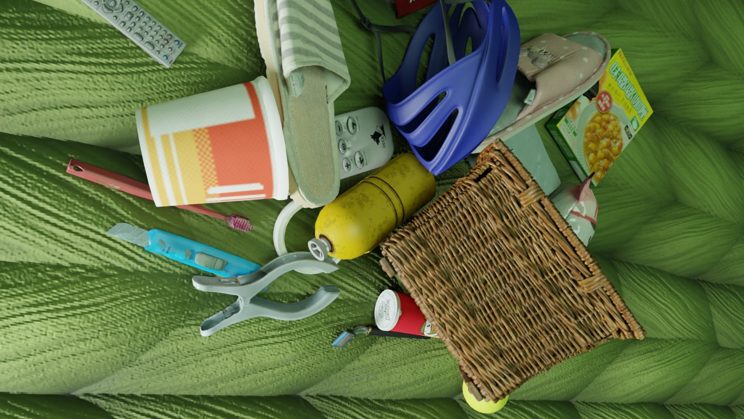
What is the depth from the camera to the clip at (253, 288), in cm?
60.9
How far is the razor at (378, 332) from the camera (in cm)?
70.1
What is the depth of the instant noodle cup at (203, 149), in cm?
52.2
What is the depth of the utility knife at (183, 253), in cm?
57.9
